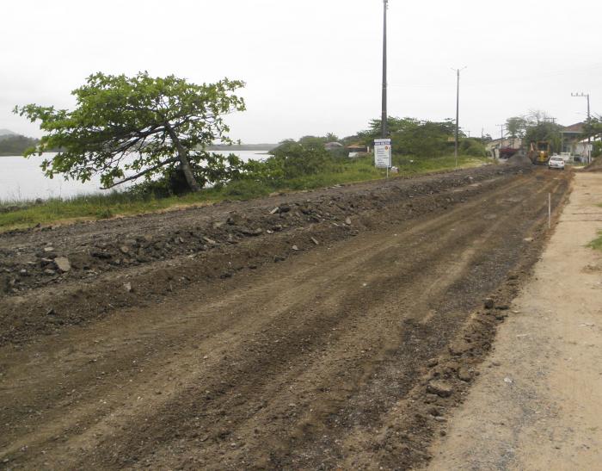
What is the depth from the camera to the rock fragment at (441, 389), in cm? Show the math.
Edge pixels: (426, 383), (453, 393)
Physical span parallel to the image plane ≈ 25.6 cm
Span in the image = √((453 − 426)² + (393 − 383)²) = 29 px
Focal length ≈ 500 px
Distance = focal length × physical span / span in the image = 500 × 25.6 / 29 = 441.4 cm
